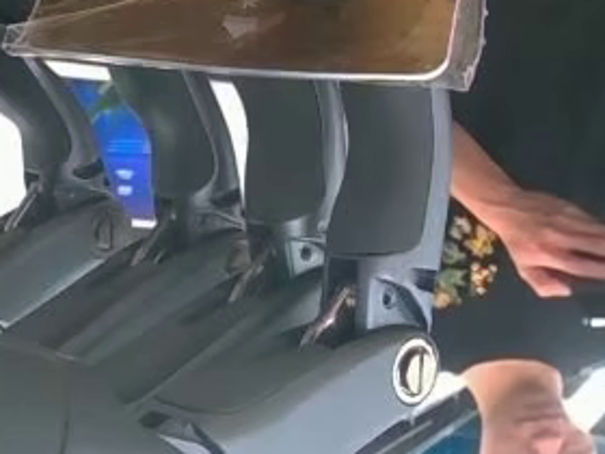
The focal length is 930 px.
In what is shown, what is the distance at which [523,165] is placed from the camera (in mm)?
1177

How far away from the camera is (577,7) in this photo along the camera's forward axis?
43.59 inches

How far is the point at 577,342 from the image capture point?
3.927 feet

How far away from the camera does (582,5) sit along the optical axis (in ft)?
3.627
